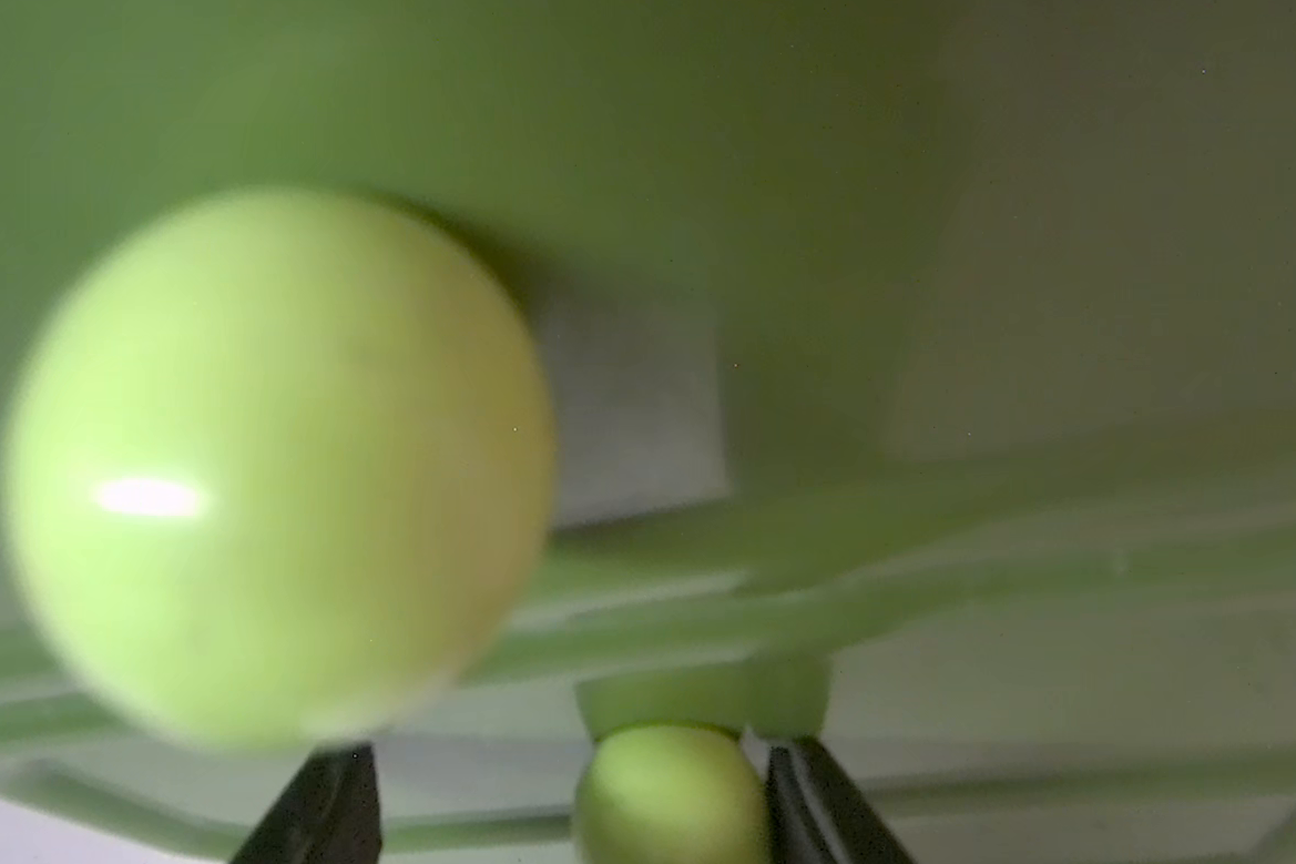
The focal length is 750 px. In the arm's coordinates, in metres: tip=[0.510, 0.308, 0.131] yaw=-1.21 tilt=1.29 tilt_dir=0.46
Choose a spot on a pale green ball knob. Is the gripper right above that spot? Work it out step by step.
Pale green ball knob: at (666, 794)
Where the gripper would land: (593, 788)
Gap right in the picture ≈ 0.012 m
Gap up in the picture ≈ -0.005 m
Picture right, in the arm's axes = (cos(yaw), sin(yaw)) = (cos(-1.21), sin(-1.21)) = (0.353, -0.936)
Picture up, in the arm's axes = (-sin(yaw), cos(yaw)) = (0.936, 0.353)
Move = gap right × picture right + gap up × picture up = 0.012 × (0.353, -0.936) + (-0.005) × (0.936, 0.353) = (0.000, -0.013) m
New position = tip + move = (0.510, 0.308) + (0.000, -0.013) = (0.510, 0.295) m
Length of the move = √(0.000² + (-0.013)²) = 0.013 m
Lined up (within 0.02 m)? 0.013 < 0.02, so yes
